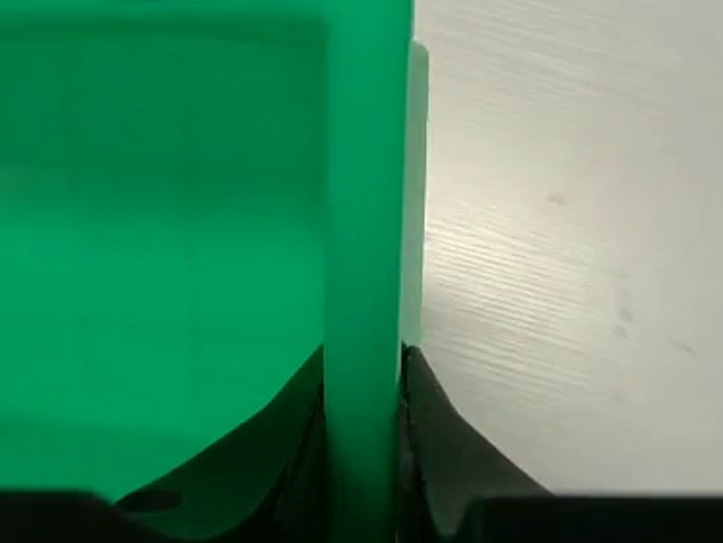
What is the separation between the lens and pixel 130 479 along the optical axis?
7.31 inches

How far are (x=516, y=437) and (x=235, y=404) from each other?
0.210 meters

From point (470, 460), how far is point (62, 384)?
0.147 meters

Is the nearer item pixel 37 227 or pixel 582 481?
pixel 37 227

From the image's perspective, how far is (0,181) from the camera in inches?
7.94

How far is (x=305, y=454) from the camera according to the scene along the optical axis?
0.305 feet

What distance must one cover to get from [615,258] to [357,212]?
302mm

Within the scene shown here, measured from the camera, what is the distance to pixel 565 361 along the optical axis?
0.371m

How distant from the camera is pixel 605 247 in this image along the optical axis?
1.234 ft

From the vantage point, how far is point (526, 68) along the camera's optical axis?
39.3 centimetres

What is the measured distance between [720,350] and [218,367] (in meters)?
0.271

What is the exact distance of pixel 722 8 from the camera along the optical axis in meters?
0.385

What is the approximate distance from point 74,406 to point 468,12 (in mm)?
294

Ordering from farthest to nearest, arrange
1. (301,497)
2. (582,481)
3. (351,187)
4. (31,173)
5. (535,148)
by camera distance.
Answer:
1. (535,148)
2. (582,481)
3. (31,173)
4. (351,187)
5. (301,497)

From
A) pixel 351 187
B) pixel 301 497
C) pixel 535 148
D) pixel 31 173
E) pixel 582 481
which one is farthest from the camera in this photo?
pixel 535 148

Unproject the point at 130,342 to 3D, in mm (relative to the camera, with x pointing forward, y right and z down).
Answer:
(199, -59, 18)

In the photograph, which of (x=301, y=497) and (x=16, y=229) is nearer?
(x=301, y=497)

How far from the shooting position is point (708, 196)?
374mm

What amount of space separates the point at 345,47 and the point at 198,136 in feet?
0.323

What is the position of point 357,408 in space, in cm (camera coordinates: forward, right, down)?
(10.8, 0.0, 1.9)

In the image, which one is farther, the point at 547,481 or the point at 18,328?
the point at 547,481

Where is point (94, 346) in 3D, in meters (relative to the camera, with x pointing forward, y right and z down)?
(0.200, -0.069, 0.019)

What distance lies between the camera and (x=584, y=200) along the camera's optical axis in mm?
381
